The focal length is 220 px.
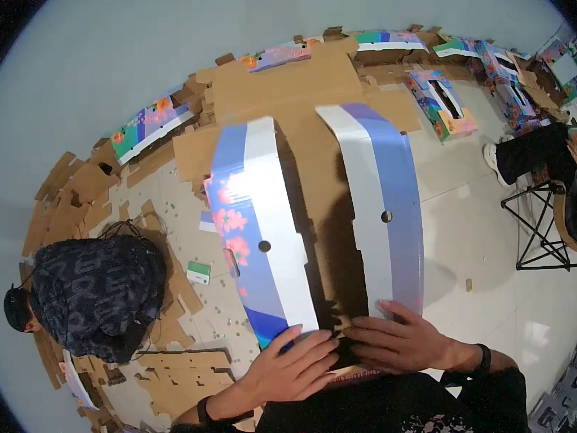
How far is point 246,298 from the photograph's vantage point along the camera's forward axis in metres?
0.27

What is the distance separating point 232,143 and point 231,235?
117mm

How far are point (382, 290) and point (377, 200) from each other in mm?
119

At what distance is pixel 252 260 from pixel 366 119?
0.22 m

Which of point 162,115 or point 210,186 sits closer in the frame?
point 210,186

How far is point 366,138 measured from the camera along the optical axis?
0.23 meters

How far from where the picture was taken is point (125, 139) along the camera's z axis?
0.85m

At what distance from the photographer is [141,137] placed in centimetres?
84.5

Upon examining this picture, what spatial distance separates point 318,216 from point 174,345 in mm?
985

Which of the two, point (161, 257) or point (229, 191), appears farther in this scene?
point (161, 257)

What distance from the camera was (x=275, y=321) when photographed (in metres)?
0.27

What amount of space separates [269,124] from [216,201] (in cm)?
12.8

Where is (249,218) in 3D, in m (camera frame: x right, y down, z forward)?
(-0.044, 0.002, 0.247)

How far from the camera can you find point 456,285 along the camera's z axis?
70.5cm

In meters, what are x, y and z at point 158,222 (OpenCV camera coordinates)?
(-0.634, 0.023, 0.950)

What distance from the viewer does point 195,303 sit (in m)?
0.86

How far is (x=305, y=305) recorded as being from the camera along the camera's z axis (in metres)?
0.27

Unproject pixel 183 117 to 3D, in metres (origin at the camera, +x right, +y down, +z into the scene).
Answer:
(-0.484, -0.461, 0.870)

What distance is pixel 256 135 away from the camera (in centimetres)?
26.9

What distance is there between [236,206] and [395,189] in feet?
0.61
